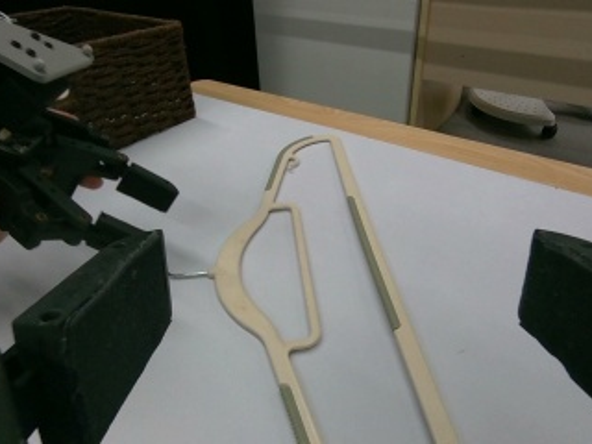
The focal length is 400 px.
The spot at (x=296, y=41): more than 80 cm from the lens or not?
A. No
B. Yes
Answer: B
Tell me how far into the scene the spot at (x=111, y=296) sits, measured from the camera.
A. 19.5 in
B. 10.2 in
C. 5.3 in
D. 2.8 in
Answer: D
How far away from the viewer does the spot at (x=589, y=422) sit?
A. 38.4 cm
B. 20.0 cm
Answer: B
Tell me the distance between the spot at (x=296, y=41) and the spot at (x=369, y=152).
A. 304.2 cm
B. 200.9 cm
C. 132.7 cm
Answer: C
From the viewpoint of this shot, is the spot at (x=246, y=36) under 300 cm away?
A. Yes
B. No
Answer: A
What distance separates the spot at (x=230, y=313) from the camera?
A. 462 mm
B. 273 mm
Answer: B
